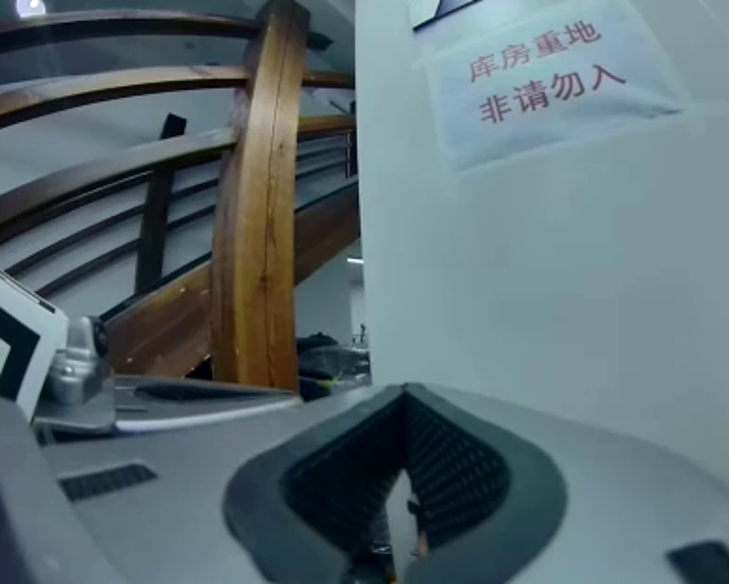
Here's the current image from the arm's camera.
**Determine whether point 455,258 is positioned farther from the camera than point 294,337.**
No

**At what distance from the camera does point 444,382 appear?**
About 33.7cm

**Is point 387,248 nearer to the camera than point 177,83, or the other way round?**
Point 387,248

**Give the depth of point 403,209 relative to the camera.**
About 37.5cm

**Tell me the distance from the camera to point 183,94.**
About 161.0cm

